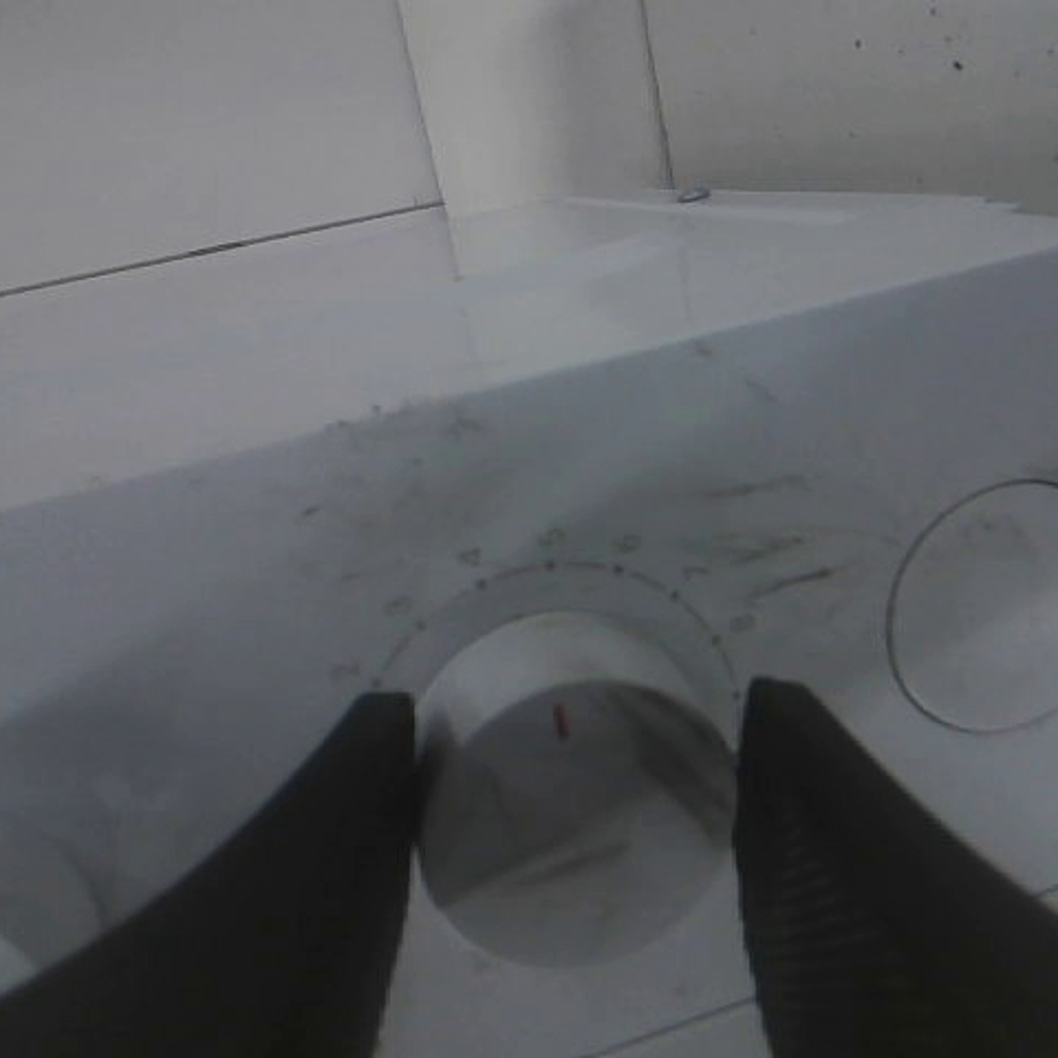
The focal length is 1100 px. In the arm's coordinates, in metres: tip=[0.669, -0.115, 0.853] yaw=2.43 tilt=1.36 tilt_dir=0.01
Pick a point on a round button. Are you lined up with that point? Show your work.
Round button: pixel (1008, 594)
Where the gripper would land if it went straight down: (572, 772)
Gap right in the image ≈ -0.010 m (measured in the arm's xy plane; from this camera angle, the point appears right of the landing spot)
Gap up in the image ≈ -0.013 m (measured in the arm's xy plane; from this camera angle, the point appears above the landing spot)
Image right, in the arm's axes = (cos(yaw), sin(yaw)) = (cos(2.43), sin(2.43)) = (-0.757, 0.653)
Image up, in the arm's axes = (-sin(yaw), cos(yaw)) = (-0.653, -0.757)
Move = gap right × image right + gap up × image up = -0.010 × (-0.757, 0.653) + (-0.013) × (-0.653, -0.757) = (0.016, 0.003) m
New position = tip + move = (0.669, -0.115) + (0.016, 0.003) = (0.685, -0.112) m
Distance to move = √(0.016² + 0.003²) = 0.016 m
Lined up (within 0.02 m)? 0.016 < 0.02, so yes
